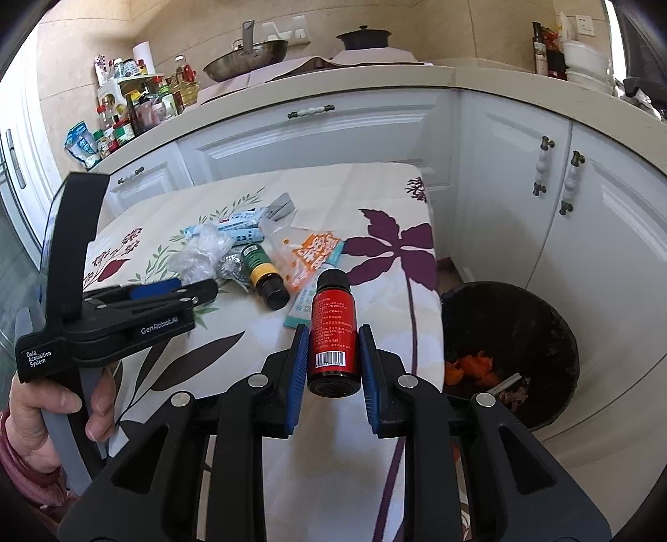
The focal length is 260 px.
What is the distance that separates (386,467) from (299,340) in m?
0.080

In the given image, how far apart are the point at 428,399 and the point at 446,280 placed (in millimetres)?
940

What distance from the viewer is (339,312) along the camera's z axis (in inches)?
4.72

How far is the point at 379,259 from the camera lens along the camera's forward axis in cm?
21.4

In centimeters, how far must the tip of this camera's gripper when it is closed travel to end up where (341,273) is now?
3.7

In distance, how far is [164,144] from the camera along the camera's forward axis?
552 mm

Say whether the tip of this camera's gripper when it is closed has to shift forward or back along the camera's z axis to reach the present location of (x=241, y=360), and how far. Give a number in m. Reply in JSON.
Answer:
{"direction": "forward", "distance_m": 0.032}

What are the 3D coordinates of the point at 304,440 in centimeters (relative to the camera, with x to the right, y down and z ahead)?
(-1.6, 9.3, 11.6)

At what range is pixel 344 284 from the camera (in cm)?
13.9

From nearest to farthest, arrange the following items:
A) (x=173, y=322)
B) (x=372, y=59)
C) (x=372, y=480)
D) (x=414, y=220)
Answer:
(x=372, y=480)
(x=173, y=322)
(x=414, y=220)
(x=372, y=59)

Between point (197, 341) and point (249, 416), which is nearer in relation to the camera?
point (249, 416)

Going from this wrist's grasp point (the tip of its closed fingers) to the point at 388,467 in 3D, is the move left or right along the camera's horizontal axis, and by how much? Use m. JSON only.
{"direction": "right", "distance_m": 0.026}

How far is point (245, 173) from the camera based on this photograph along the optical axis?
66.0 cm

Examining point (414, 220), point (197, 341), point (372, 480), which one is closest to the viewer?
point (372, 480)

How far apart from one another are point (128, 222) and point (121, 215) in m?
0.144

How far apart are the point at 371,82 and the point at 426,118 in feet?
0.607

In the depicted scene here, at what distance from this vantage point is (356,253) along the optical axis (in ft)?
0.742

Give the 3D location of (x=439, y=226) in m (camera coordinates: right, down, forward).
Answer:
(0.364, -0.149, 0.837)

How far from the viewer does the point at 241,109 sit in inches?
20.66

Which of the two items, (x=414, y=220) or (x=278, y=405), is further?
(x=414, y=220)

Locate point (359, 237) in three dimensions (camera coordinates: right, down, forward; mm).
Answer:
(23, -30, 243)

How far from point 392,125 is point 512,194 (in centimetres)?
35.8

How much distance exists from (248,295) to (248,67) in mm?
801

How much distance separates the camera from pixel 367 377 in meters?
0.084

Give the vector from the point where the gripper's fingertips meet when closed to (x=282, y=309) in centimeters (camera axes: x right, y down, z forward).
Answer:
(-4.0, -0.6, 6.1)

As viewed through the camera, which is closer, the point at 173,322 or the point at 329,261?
the point at 173,322

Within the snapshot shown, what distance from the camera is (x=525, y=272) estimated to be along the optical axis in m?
0.468
